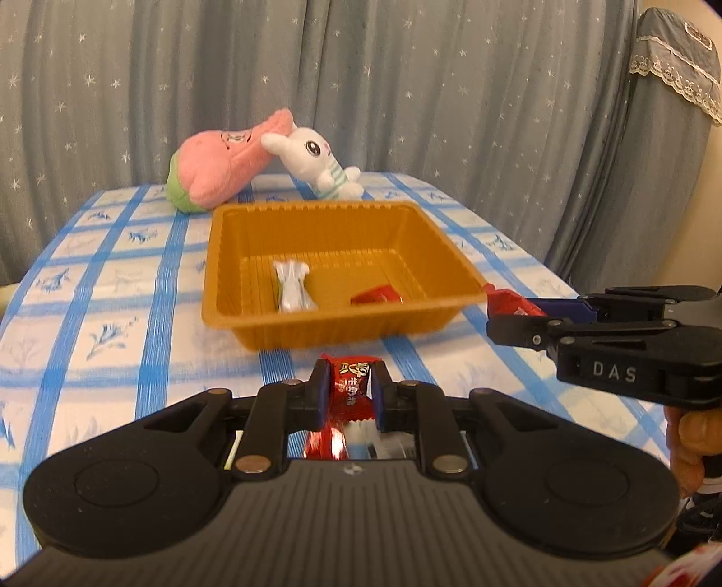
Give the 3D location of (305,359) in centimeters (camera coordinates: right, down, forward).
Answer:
(-4.2, 6.7, 30.2)

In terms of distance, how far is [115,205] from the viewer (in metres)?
0.531

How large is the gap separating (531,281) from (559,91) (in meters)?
0.905

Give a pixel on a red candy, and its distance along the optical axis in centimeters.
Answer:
[349, 384], 13.5 centimeters

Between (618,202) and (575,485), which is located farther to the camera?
(618,202)

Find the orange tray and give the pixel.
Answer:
[253, 316]

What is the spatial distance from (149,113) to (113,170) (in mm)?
155

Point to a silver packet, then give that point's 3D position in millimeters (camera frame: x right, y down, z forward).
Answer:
(292, 291), at (-60, 5, 339)

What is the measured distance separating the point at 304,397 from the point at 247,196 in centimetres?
57.9

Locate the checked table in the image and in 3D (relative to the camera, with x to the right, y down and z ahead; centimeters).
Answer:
(113,289), at (-29.1, 0.4, 33.5)

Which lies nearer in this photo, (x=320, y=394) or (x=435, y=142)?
(x=320, y=394)

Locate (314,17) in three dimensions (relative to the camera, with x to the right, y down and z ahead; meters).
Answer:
(-0.081, -0.586, 0.560)

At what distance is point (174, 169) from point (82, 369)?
362mm

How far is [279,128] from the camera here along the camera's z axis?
1.647 ft

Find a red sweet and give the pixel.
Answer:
[377,296]

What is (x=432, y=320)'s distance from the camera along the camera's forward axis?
0.333 meters

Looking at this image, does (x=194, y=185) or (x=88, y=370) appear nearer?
(x=88, y=370)

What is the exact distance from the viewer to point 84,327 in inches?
10.97

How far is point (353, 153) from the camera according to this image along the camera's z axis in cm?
77.7

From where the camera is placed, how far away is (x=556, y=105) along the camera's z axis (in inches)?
35.33

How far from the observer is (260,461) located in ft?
0.200

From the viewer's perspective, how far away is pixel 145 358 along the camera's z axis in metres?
0.268
